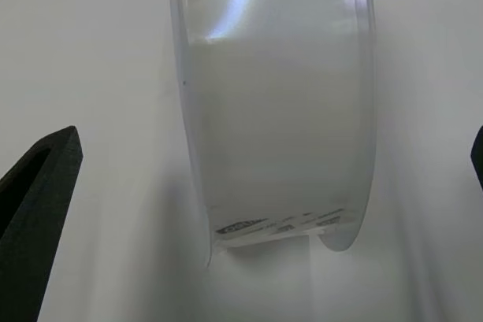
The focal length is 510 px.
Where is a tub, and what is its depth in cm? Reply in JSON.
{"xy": [273, 75], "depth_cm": 9.2}
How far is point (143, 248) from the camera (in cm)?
17.3
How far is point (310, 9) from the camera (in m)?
0.090
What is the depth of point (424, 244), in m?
0.177
